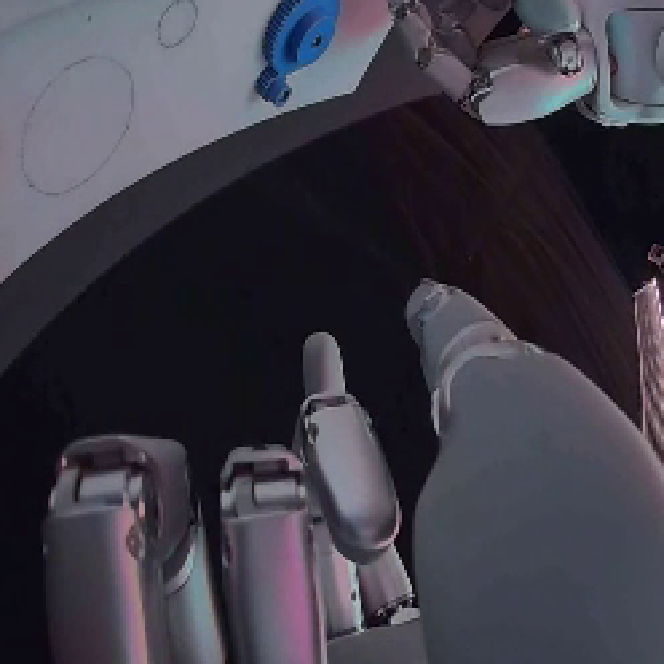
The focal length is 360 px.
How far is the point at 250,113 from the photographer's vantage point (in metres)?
0.276

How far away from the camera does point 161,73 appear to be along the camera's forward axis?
0.182 m

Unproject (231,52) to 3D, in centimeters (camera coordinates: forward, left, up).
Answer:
(21.1, 7.0, 14.2)

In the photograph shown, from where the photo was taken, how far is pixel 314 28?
22.1 cm

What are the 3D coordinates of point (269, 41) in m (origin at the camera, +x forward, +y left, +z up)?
(0.222, 0.049, 0.156)

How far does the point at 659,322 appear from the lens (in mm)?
2010

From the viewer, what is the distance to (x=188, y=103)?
217mm

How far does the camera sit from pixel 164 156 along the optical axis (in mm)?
235

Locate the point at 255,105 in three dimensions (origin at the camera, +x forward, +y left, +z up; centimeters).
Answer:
(27.4, 6.5, 14.3)

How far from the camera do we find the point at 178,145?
24.0cm

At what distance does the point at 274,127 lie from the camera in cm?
37.1

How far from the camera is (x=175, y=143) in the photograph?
0.234 meters
